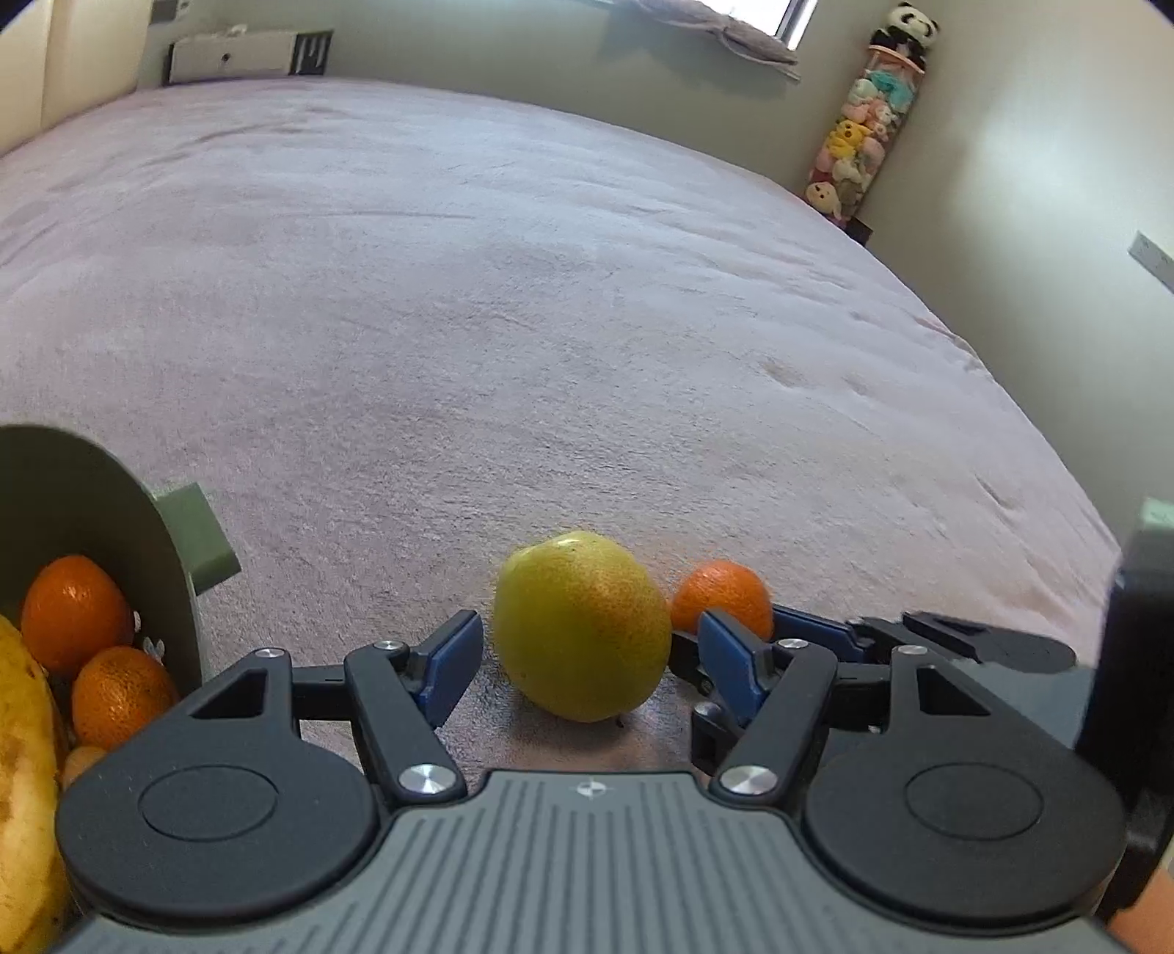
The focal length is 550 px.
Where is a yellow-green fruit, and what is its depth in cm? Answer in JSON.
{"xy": [583, 627], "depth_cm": 16.7}
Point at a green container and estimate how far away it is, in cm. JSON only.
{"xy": [176, 587], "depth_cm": 11.1}
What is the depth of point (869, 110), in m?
1.603
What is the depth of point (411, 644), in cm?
19.4
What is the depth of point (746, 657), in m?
0.105
